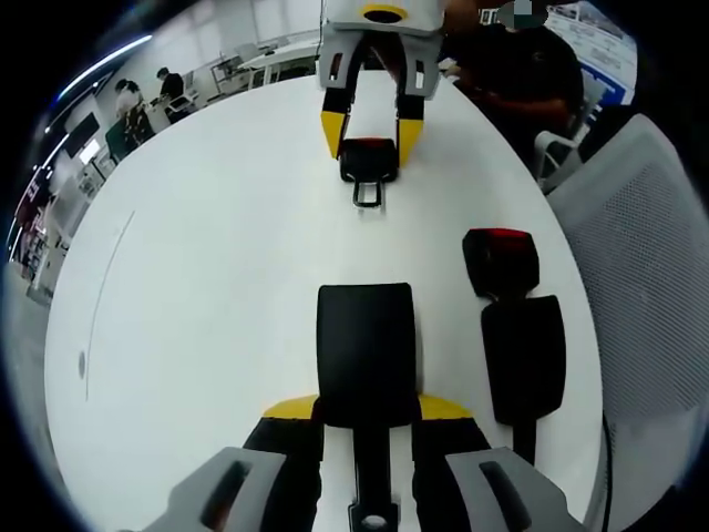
The image puts pixel x=338, y=331 at a depth of 110 mm.
The distance from pixel x=233, y=464 to pixel x=324, y=282 is 128 mm.
Pixel x=263, y=141 sits 248 mm from the camera.
The z-distance from the camera to pixel x=233, y=464 is 46 mm.
